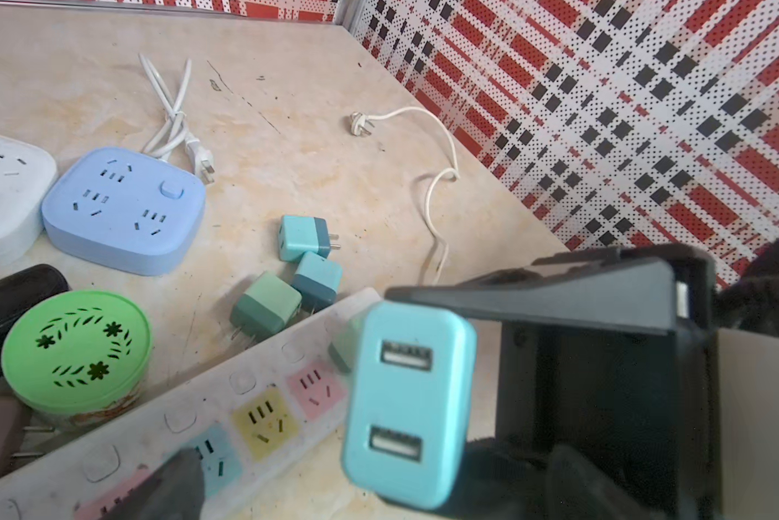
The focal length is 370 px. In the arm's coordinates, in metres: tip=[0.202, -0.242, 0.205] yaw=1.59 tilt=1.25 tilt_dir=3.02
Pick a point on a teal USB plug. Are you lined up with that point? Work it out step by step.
Teal USB plug: pixel (412, 380)
Going straight down, the gripper lands at: (371, 473)
Error right in the image ≈ 0.000 m
Error up in the image ≈ 0.013 m
Image right, in the arm's axes = (cos(yaw), sin(yaw)) = (cos(1.59), sin(1.59)) = (-0.019, 1.000)
Image up, in the arm's axes = (-sin(yaw), cos(yaw)) = (-1.000, -0.019)
Move = error right × image right + error up × image up = 0.000 × (-0.019, 1.000) + 0.013 × (-1.000, -0.019) = (-0.013, 0.000) m
Target = tip + move = (0.202, -0.242) + (-0.013, 0.000) = (0.189, -0.242) m
Length of the move = √((-0.013)² + 0.000²) = 0.013 m
Lined up (within 0.02 m)? 0.013 < 0.02, so yes
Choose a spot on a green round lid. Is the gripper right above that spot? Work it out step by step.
Green round lid: pixel (76, 348)
Going straight down, the gripper lands at: (371, 473)
Error right in the image ≈ -0.120 m
Error up in the image ≈ 0.083 m
Image right, in the arm's axes = (cos(yaw), sin(yaw)) = (cos(1.59), sin(1.59)) = (-0.019, 1.000)
Image up, in the arm's axes = (-sin(yaw), cos(yaw)) = (-1.000, -0.019)
Move = error right × image right + error up × image up = -0.120 × (-0.019, 1.000) + 0.083 × (-1.000, -0.019) = (-0.081, -0.122) m
Target = tip + move = (0.202, -0.242) + (-0.081, -0.122) = (0.121, -0.364) m
Length of the move = √((-0.081)² + (-0.122)²) = 0.146 m
Lined up (within 0.02 m)? 0.146 ≥ 0.02, so no
